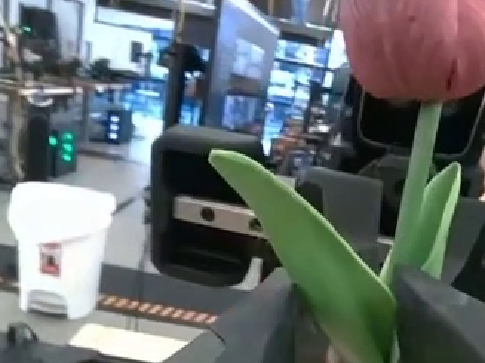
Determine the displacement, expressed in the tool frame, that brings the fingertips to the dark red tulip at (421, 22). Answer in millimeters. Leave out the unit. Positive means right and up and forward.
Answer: (14, 59, 6)
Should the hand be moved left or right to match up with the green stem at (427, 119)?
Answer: right
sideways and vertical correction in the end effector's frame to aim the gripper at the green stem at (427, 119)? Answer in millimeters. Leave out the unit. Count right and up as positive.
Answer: (18, 39)
